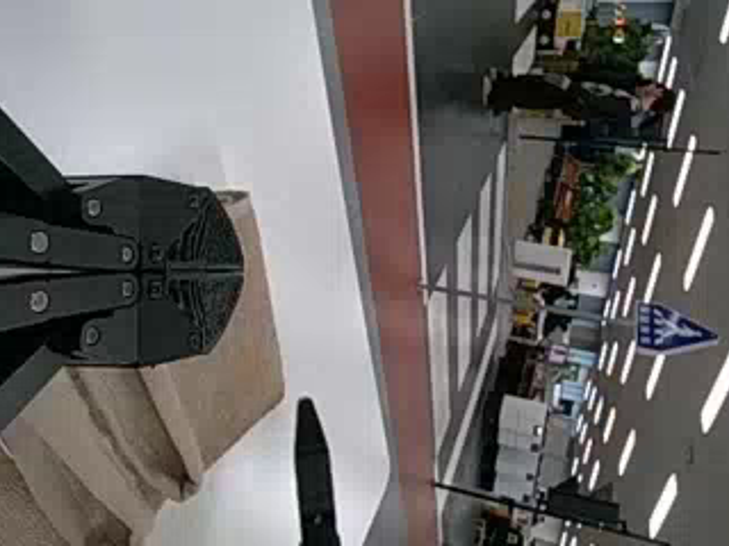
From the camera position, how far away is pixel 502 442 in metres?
8.272

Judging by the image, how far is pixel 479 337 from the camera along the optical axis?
657.5 centimetres

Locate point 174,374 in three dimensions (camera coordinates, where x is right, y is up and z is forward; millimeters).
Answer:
(-115, -62, 312)

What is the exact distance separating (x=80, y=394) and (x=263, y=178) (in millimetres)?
230

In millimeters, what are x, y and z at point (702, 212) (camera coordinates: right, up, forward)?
(4627, 828, 6319)

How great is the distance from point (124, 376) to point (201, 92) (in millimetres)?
197

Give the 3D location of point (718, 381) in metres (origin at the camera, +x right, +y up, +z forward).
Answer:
(3.514, -1.077, 4.570)

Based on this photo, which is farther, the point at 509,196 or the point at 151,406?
the point at 509,196

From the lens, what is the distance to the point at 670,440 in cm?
607.2

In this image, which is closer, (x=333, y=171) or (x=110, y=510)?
(x=110, y=510)

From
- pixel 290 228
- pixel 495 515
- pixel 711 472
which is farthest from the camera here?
pixel 495 515

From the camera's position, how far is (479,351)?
6.744m

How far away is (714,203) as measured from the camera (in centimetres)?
587.2

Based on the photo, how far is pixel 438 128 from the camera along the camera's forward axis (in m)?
3.621

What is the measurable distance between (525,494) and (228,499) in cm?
920.1

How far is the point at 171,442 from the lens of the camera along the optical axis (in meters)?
0.320

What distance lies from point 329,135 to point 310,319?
201 mm

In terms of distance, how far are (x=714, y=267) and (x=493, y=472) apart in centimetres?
506.7

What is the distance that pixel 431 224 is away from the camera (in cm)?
380.8

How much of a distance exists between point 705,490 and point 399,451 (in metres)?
3.337

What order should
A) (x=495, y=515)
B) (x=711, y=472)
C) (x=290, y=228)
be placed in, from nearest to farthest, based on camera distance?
(x=290, y=228) < (x=711, y=472) < (x=495, y=515)

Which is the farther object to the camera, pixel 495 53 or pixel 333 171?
pixel 495 53

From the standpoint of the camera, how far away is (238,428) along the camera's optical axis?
36.9 centimetres
